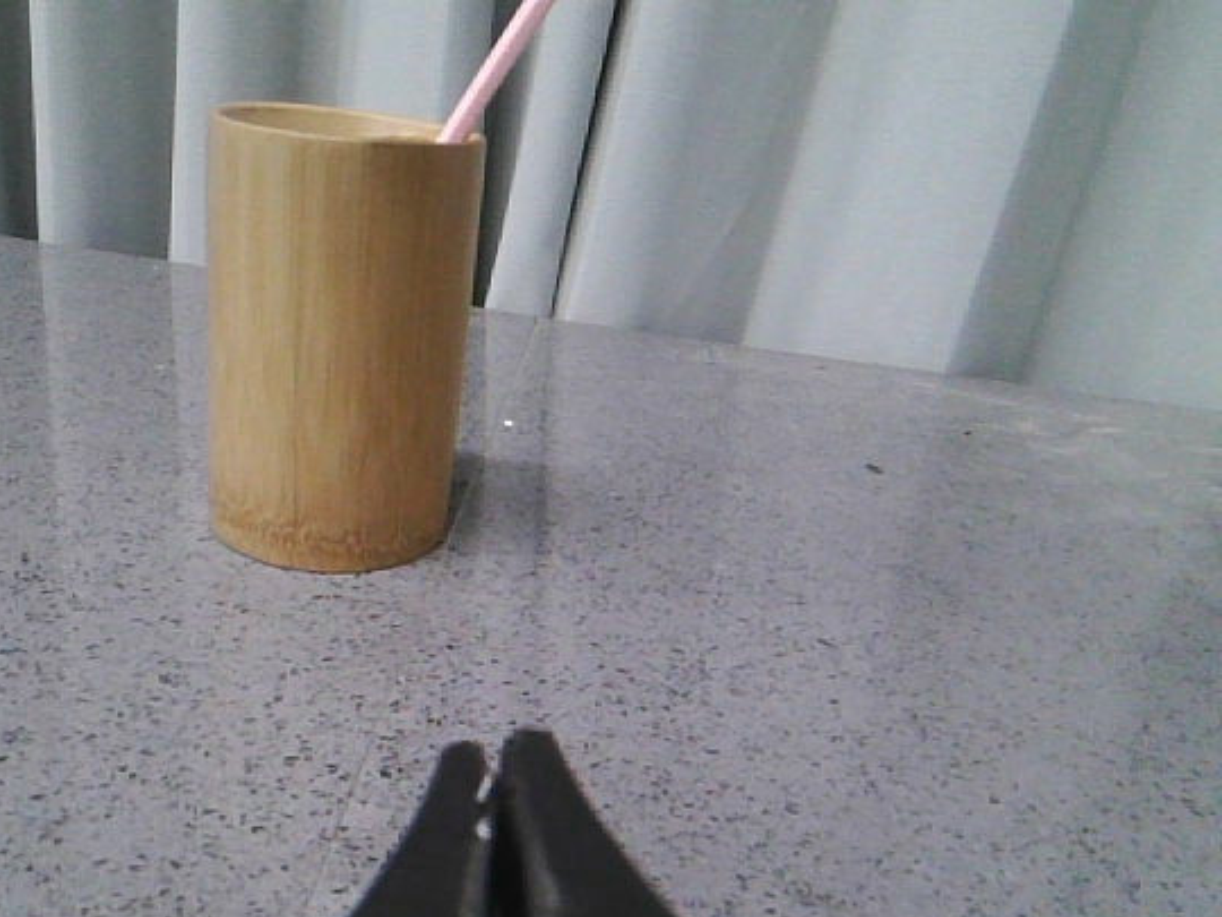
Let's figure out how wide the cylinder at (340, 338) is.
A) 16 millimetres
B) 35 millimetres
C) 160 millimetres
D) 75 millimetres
D
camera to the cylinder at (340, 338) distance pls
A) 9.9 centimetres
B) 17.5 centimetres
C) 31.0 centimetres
C
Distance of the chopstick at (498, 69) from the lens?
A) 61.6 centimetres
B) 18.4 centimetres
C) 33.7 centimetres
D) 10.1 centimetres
C
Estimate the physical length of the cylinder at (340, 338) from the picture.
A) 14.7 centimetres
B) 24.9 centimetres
A
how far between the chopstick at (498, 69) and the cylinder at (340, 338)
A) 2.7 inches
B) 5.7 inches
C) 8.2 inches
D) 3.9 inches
D
